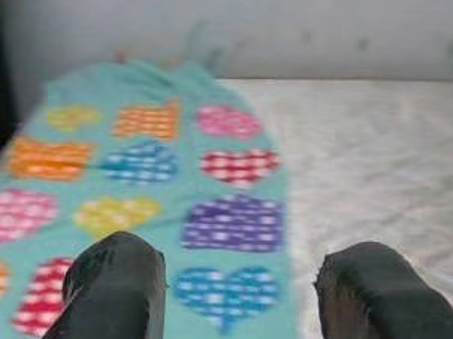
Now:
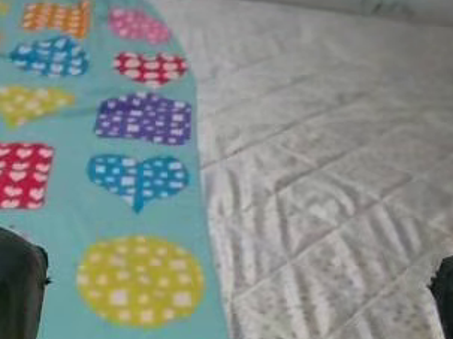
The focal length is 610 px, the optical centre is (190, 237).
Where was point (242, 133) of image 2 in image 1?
[338, 233]
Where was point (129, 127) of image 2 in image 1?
[217, 235]
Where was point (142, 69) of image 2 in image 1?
[231, 168]
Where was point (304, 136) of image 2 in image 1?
[407, 232]
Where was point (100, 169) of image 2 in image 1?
[186, 286]
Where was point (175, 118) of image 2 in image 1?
[265, 221]
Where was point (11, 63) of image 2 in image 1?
[101, 174]
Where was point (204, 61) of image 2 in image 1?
[295, 152]
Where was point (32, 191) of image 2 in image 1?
hidden
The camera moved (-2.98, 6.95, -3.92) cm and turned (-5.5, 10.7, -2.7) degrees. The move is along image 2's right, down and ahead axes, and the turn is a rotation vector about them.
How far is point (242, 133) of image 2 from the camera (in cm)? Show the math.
Same point in image 1: (338, 233)
Lens distortion: small
With the camera's turn undone = (338, 233) rotated by (5.5, -10.7, 2.7) degrees = (223, 179)
Disparity in y = 179 - 133 = 46 px
Pixels from centre = 179 - 237 = -58 px
Depth = (focal length * move down - pixels from centre * move ahead) / disparity = (610 * 6.95 - (-58) * (-3.92)) / 46 = (4239.5 - 227.36) / 46 = 4012.14 / 46 = 87.2 cm
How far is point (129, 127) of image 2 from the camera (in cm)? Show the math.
Same point in image 1: (217, 235)
Lens distortion: small
With the camera's turn undone = (217, 235) rotated by (5.5, -10.7, 2.7) degrees = (104, 174)
Disparity in y = 174 - 127 = 47 px
Pixels from centre = 174 - 237 = -63 px
Depth = (focal length * move down - pixels from centre * move ahead) / disparity = (610 * 6.95 - (-63) * (-3.92)) / 47 = (4239.5 - 246.96) / 47 = 3992.54 / 47 = 84.9 cm
